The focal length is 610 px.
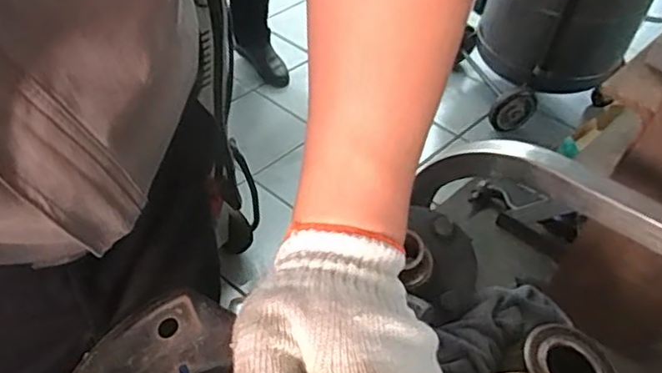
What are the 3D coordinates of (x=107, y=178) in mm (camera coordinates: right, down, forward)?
(-113, -3, 300)

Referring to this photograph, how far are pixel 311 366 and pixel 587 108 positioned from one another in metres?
2.076

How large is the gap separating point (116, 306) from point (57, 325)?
0.062 metres

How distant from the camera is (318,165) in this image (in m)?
0.288

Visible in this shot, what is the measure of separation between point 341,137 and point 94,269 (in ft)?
0.896

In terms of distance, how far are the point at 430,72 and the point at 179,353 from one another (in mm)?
178

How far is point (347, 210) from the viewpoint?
0.280 m

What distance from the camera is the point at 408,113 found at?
291mm

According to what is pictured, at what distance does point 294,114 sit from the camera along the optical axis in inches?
82.32

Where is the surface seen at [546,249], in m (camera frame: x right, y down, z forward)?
(0.545, 0.172, 1.639)

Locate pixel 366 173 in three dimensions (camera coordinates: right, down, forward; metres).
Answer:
(0.015, -0.005, 0.282)

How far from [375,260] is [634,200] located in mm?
294

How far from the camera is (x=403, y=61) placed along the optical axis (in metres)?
0.285

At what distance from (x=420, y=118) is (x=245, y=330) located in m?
0.127

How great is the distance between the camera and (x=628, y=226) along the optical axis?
1.646 feet

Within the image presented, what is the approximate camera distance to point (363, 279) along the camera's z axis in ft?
0.893

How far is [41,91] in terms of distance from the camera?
265mm

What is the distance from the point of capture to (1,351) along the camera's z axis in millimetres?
435
